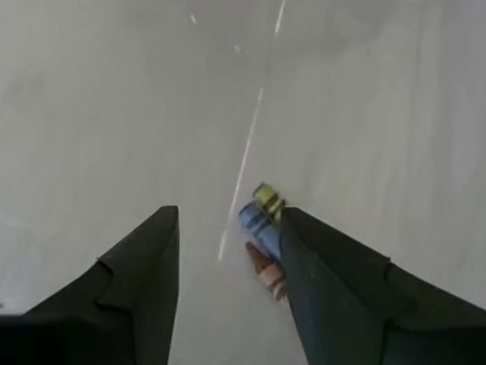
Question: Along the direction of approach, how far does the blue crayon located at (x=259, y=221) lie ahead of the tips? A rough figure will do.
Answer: approximately 0.06 metres

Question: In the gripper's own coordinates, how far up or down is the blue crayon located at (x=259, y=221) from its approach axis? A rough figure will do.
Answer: 0.03 metres down

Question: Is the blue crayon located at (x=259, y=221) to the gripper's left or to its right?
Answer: right

